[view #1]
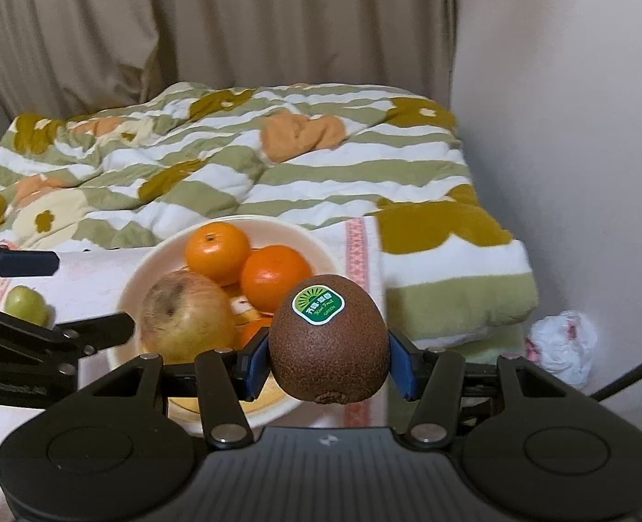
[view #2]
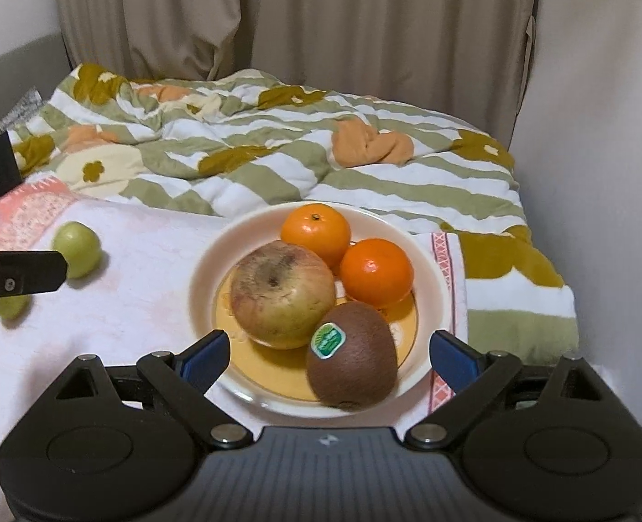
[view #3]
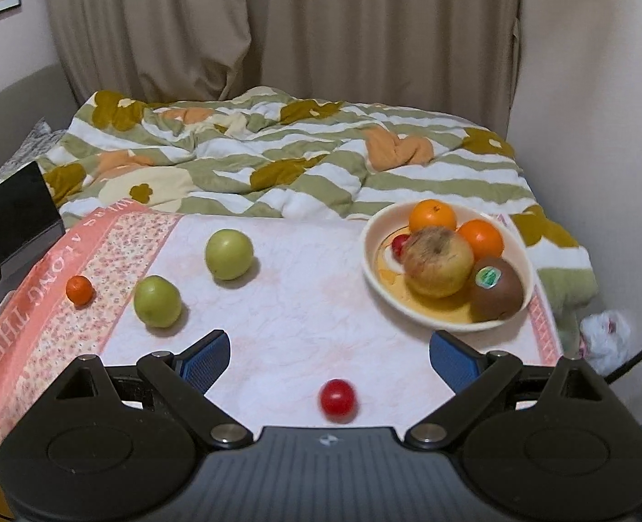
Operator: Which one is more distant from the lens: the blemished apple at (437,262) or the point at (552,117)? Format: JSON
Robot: {"result": "point at (552,117)"}
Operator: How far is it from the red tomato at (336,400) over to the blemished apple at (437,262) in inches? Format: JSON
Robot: {"result_in": 6.0}
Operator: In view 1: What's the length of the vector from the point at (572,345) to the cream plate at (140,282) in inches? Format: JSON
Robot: {"result_in": 26.2}
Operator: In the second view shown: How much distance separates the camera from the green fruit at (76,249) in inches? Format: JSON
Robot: {"result_in": 10.1}
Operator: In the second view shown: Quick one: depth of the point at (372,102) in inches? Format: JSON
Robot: {"result_in": 43.1}
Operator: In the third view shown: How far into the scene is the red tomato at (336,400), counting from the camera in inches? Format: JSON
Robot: {"result_in": 9.9}
